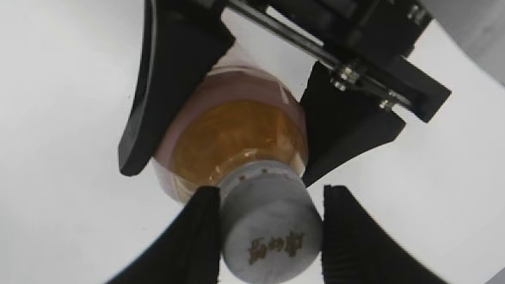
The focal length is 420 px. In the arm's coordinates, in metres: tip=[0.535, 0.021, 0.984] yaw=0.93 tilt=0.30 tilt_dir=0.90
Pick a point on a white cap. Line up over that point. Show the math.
White cap: pixel (271, 232)
Spot straight below the gripper: (273, 219)
Error right in the picture ≈ -0.003 m
Error up in the picture ≈ 0.000 m
Picture right, in the arm's axes = (cos(yaw), sin(yaw)) = (cos(0.93), sin(0.93)) = (0.598, 0.802)
Picture up, in the arm's axes = (-sin(yaw), cos(yaw)) = (-0.802, 0.598)
Move = error right * picture right + error up * picture up = -0.003 * (0.598, 0.802) + 0.000 * (-0.802, 0.598) = (-0.002, -0.002) m
New position = tip + move = (0.535, 0.021) + (-0.002, -0.002) = (0.533, 0.019) m
Length of the move = sqrt((-0.002)^2 + (-0.002)^2) = 0.003 m
Lined up to begin with (within 0.02 m)? 0.003 < 0.02, so yes
